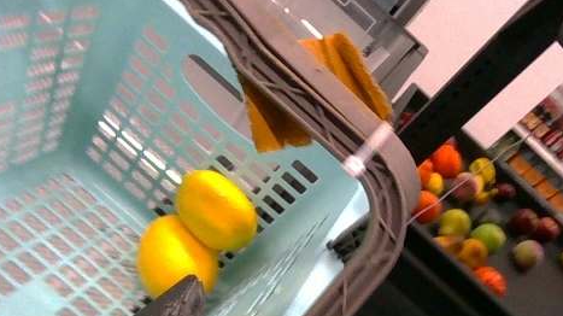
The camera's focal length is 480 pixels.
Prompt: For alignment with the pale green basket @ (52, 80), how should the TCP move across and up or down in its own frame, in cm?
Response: 24.4 cm to the left / 4.0 cm down

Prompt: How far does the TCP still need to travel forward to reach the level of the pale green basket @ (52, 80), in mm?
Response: 292 mm

